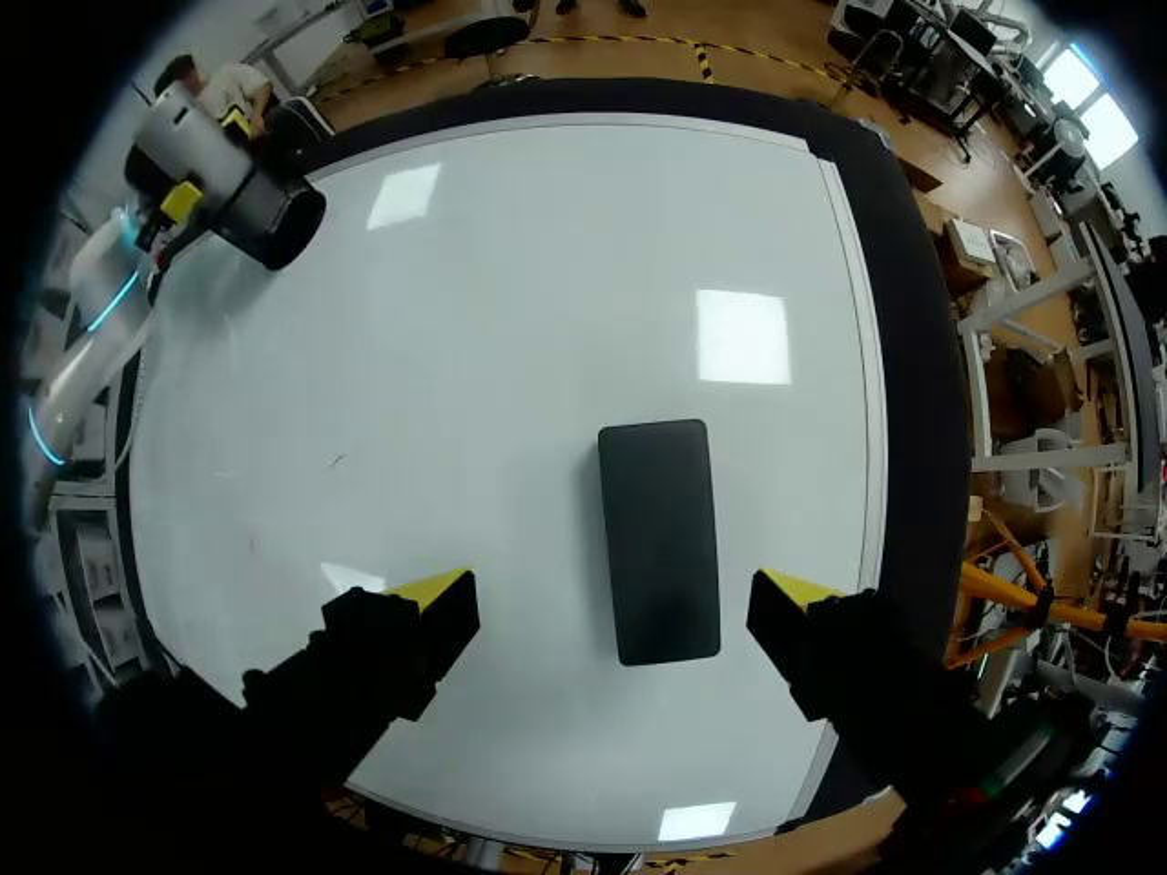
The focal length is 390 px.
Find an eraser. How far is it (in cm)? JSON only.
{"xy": [657, 540], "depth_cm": 15.2}
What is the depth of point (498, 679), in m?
0.188
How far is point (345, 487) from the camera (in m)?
0.199
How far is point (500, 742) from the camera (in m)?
0.184
